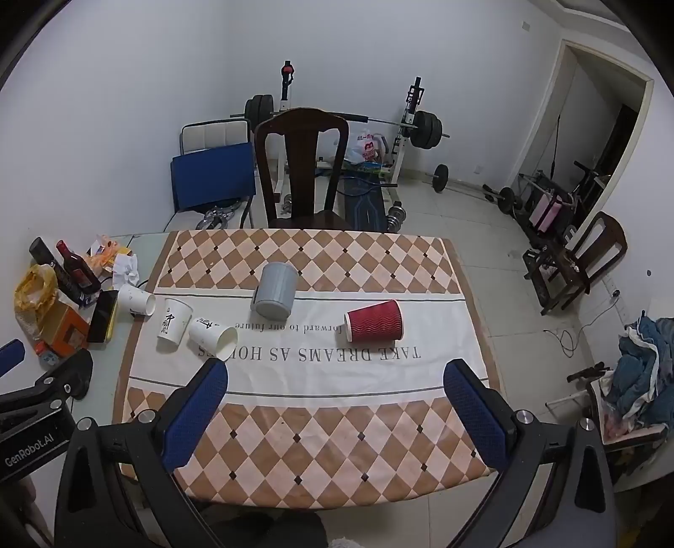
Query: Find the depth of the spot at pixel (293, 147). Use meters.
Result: The estimated depth of the spot at pixel (293, 147) from the camera is 1.06m.
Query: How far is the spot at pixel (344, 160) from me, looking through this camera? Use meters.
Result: The scene depth at the spot at pixel (344, 160) is 2.00m.
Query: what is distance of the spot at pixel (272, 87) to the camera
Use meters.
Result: The camera sees the spot at pixel (272, 87) at a depth of 1.67m.
